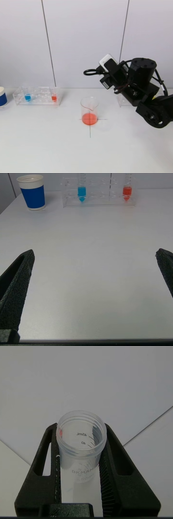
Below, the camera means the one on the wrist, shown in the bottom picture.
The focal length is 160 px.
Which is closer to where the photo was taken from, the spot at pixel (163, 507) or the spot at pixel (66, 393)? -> spot at pixel (66, 393)
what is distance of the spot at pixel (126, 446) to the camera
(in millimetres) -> 350
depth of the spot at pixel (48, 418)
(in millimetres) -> 348
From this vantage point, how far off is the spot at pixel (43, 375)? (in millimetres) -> 311
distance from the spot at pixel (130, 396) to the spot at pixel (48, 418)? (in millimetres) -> 177
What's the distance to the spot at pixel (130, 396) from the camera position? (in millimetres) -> 309
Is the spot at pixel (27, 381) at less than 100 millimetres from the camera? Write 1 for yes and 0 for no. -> 0
